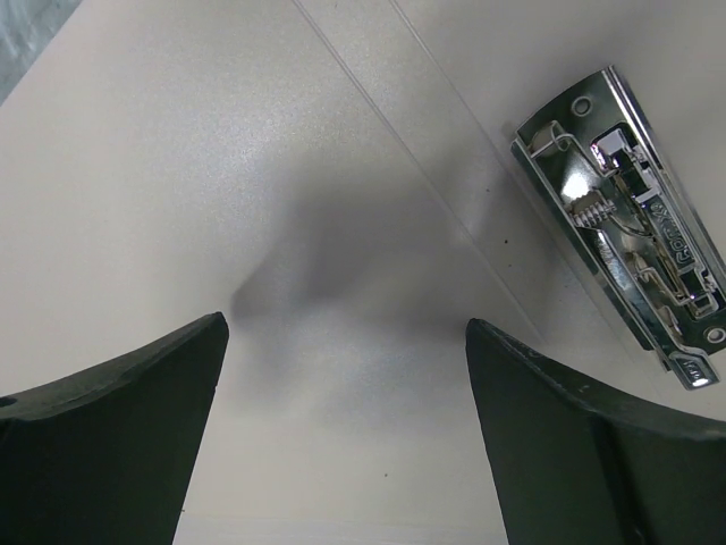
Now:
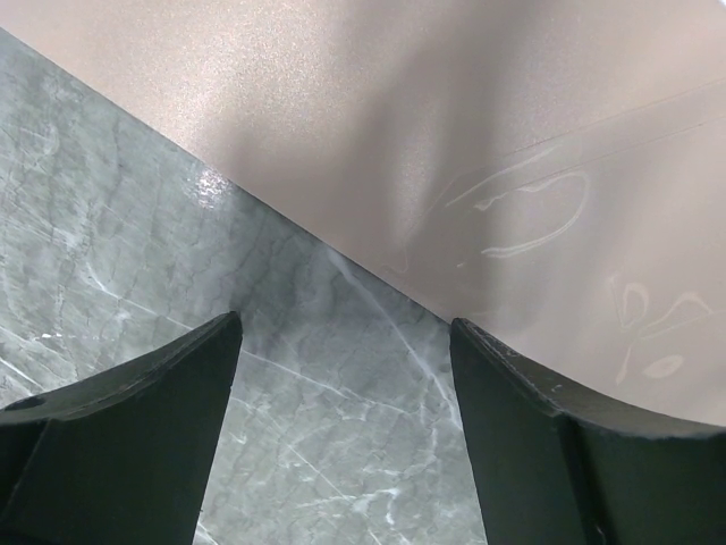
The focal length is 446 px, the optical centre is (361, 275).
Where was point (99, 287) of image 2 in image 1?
hidden
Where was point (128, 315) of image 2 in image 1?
hidden
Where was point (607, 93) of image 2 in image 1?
hidden
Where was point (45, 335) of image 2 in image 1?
hidden
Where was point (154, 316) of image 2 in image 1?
hidden
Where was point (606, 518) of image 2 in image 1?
on the gripper
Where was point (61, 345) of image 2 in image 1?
hidden
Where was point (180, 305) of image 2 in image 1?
hidden
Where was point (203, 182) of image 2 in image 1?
hidden
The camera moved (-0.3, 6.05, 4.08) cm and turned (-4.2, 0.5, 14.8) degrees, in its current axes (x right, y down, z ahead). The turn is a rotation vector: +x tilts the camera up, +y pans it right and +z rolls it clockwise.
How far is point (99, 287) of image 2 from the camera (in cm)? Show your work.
Same point in image 1: hidden, so can't triangulate
Depth ≈ 14.7 cm
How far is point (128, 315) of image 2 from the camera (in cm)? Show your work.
Same point in image 1: hidden, so can't triangulate
Depth ≈ 15.1 cm
